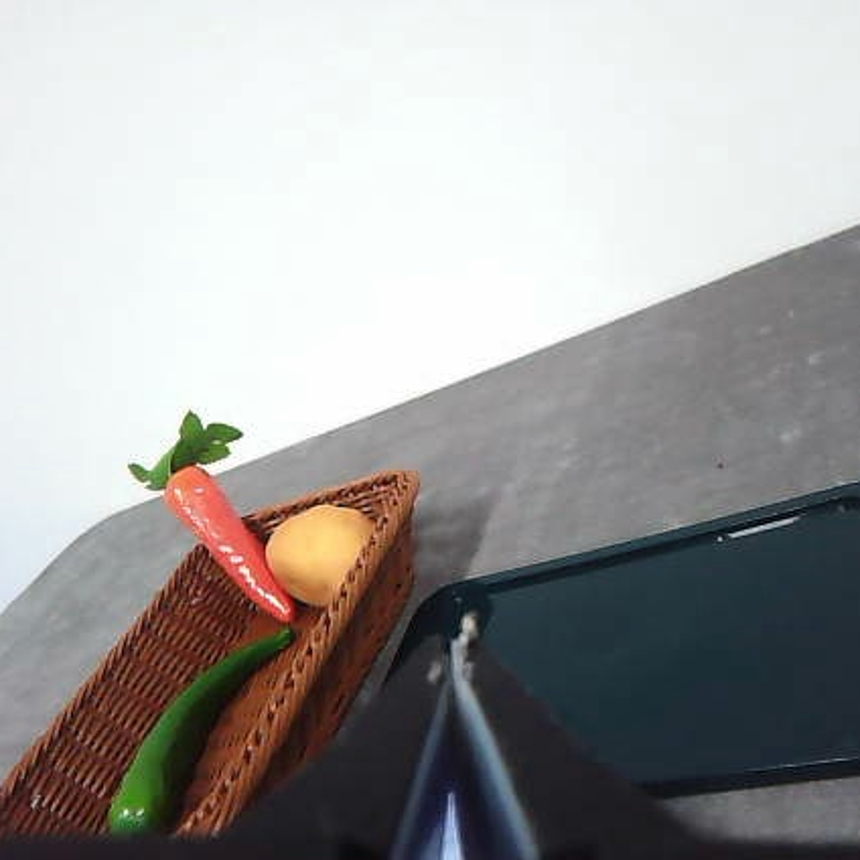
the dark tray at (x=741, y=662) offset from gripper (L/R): 5 inches right
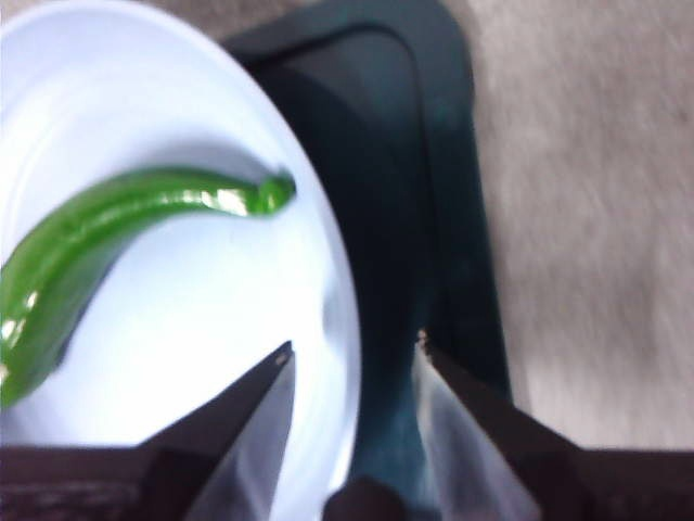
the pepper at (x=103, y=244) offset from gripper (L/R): 3 inches left
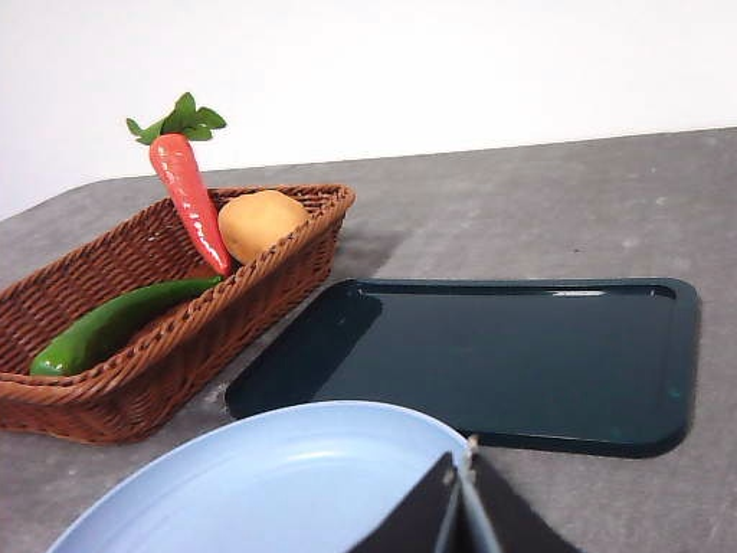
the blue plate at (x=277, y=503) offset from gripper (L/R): 4 inches left
